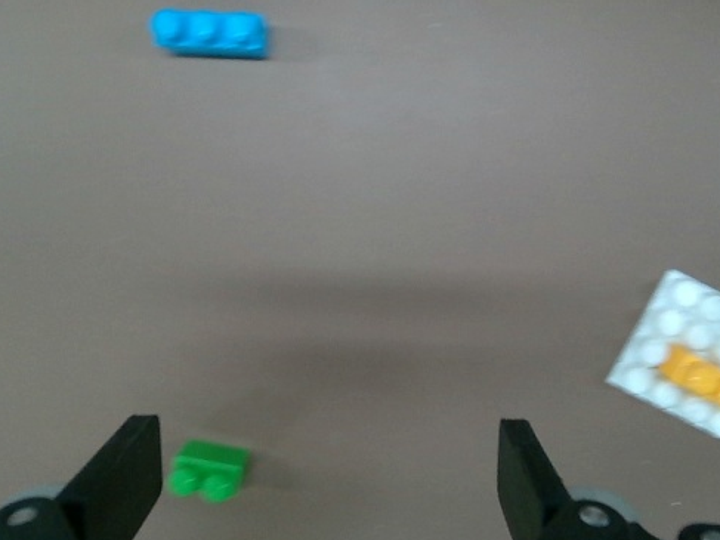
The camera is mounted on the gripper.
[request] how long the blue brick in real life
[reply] Around 10.0 cm.
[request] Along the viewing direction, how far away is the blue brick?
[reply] Around 50.6 cm.
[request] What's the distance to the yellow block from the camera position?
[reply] Around 54.9 cm.
